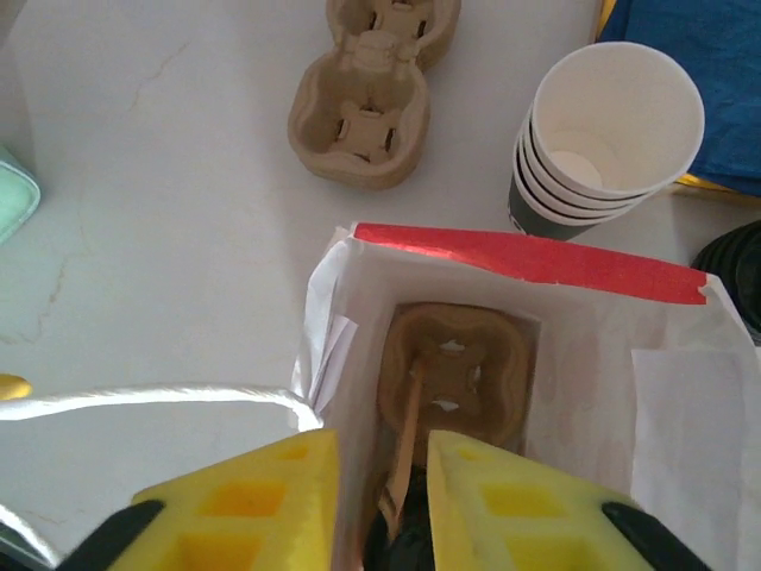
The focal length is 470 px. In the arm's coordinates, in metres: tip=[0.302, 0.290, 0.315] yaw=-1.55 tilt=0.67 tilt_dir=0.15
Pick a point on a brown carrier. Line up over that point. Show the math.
Brown carrier: at (458, 369)
Spot straight below the gripper: (419, 397)
Offset right in the image ≈ 0.032 m
Offset up in the image ≈ 0.023 m
Image right, in the arm's axes = (cos(yaw), sin(yaw)) = (cos(-1.55), sin(-1.55)) = (0.021, -1.000)
Image up, in the arm's axes = (-sin(yaw), cos(yaw)) = (1.000, 0.021)
Move = offset right × image right + offset up × image up = 0.032 × (0.021, -1.000) + 0.023 × (1.000, 0.021) = (0.024, -0.032) m
Target = tip + move = (0.302, 0.290) + (0.024, -0.032) = (0.326, 0.258) m
Distance to move = √(0.024² + (-0.032)²) = 0.040 m
Already lined up (within 0.02 m)? 0.040 ≥ 0.02, so no
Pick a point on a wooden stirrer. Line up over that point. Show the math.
Wooden stirrer: at (407, 434)
Spot straight below the gripper: (419, 397)
Offset right in the image ≈ -0.008 m
Offset up in the image ≈ -0.025 m
Image right, in the arm's axes = (cos(yaw), sin(yaw)) = (cos(-1.55), sin(-1.55)) = (0.021, -1.000)
Image up, in the arm's axes = (-sin(yaw), cos(yaw)) = (1.000, 0.021)
Move = offset right × image right + offset up × image up = -0.008 × (0.021, -1.000) + (-0.025) × (1.000, 0.021) = (-0.025, 0.007) m
Target = tip + move = (0.302, 0.290) + (-0.025, 0.007) = (0.277, 0.297) m
Distance to move = √((-0.025)² + 0.007²) = 0.026 m
Already lined up (within 0.02 m)? 0.026 ≥ 0.02, so no
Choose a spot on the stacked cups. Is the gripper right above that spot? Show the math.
Stacked cups: at (607, 143)
Spot straight below the gripper: (419, 397)
Offset right in the image ≈ 0.133 m
Offset up in the image ≈ 0.173 m
Image right, in the arm's axes = (cos(yaw), sin(yaw)) = (cos(-1.55), sin(-1.55)) = (0.021, -1.000)
Image up, in the arm's axes = (-sin(yaw), cos(yaw)) = (1.000, 0.021)
Move = offset right × image right + offset up × image up = 0.133 × (0.021, -1.000) + 0.173 × (1.000, 0.021) = (0.176, -0.129) m
Target = tip + move = (0.302, 0.290) + (0.176, -0.129) = (0.478, 0.161) m
Distance to move = √(0.176² + (-0.129)²) = 0.218 m
Lined up (within 0.02 m)? 0.218 ≥ 0.02, so no
